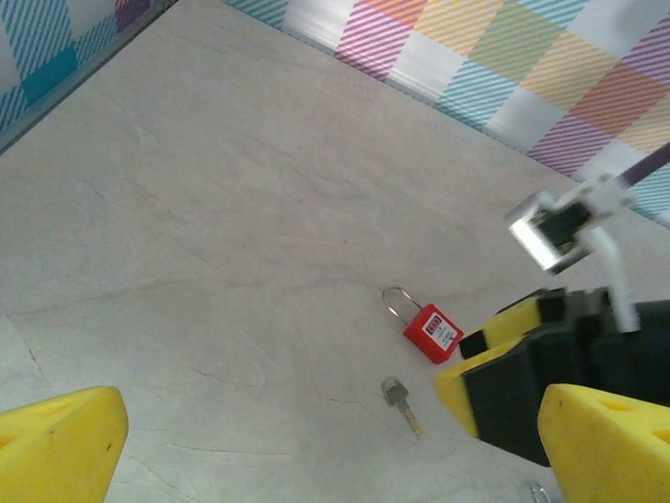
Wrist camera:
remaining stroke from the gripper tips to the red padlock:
25.1 cm.
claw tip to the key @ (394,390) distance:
29.4 cm.
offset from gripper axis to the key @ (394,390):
5.8 cm to the right, then 19.9 cm down.
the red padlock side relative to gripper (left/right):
Right.
